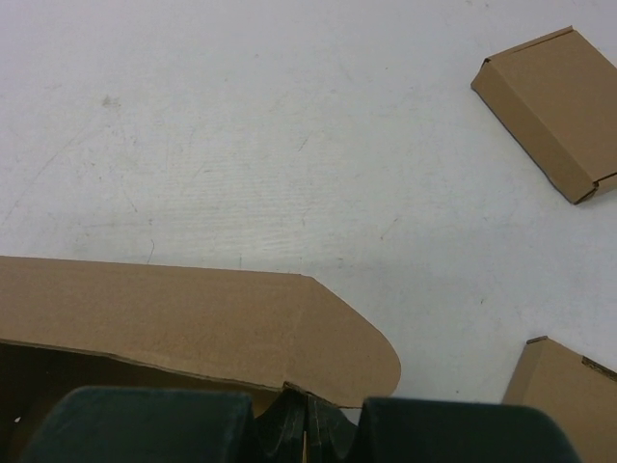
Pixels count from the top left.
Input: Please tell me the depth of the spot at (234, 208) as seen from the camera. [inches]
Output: 9.9
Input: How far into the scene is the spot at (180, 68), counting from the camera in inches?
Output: 10.6
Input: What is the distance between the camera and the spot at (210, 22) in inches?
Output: 10.8
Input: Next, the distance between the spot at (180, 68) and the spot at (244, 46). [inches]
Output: 1.9
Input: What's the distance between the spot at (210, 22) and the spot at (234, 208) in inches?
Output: 5.5
